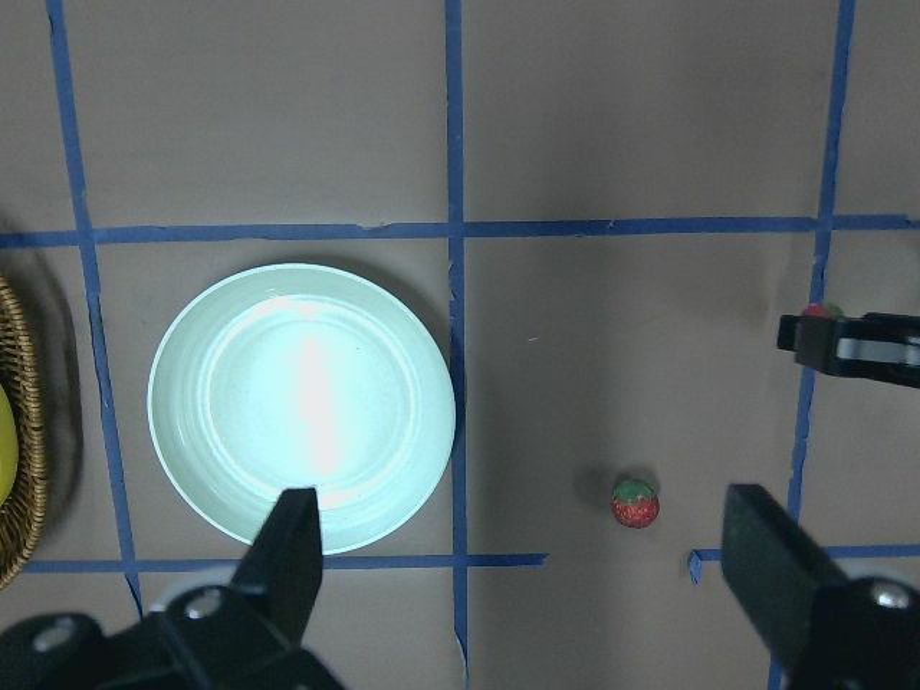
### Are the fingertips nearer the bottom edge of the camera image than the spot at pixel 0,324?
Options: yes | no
yes

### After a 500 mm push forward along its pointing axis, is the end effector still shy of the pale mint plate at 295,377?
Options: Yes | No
No

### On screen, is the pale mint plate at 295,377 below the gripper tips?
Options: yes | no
no

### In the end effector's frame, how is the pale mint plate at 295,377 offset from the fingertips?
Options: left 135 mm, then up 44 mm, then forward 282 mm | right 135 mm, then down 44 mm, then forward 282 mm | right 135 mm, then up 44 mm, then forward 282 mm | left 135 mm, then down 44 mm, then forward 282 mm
left 135 mm, then down 44 mm, then forward 282 mm

